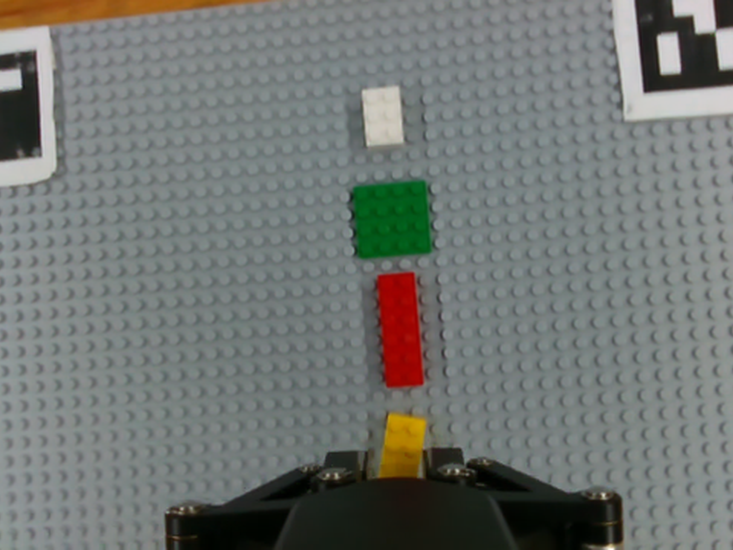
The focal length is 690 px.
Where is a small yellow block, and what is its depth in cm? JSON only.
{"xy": [403, 427], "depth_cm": 28.9}
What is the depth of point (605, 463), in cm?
28.7
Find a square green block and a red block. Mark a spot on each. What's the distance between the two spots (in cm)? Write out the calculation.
Square green block: at (390, 205), depth ≈ 29.6 cm
Red block: at (397, 283), depth ≈ 28.9 cm
Offset across the image ≈ 3.4 cm
Depth offset = 29.6 − 28.9 = 0.7 cm
Total distance = √(offset across the image² + depth offset²) = √(3.4² + 0.7²) = 3.5 cm
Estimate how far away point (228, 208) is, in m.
0.30
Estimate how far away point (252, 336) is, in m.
0.30
